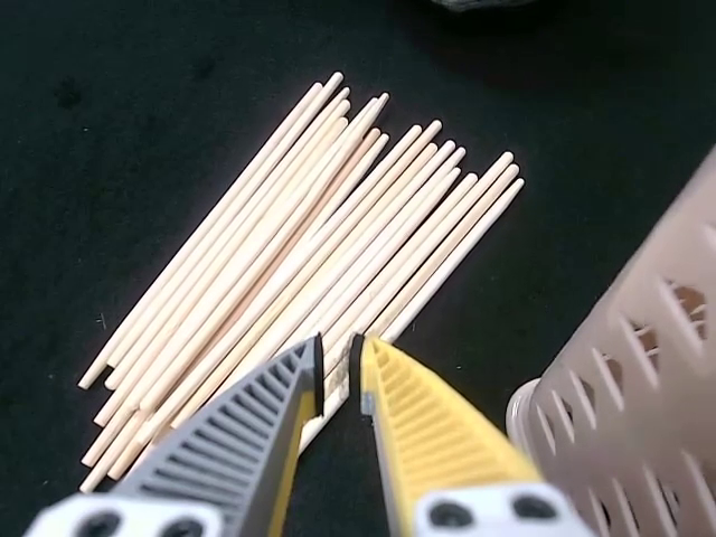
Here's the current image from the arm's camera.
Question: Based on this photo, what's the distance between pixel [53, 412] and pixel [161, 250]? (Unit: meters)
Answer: around 0.080 metres

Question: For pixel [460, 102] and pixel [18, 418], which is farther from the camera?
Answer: pixel [460, 102]

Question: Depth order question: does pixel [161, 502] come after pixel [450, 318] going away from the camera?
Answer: no

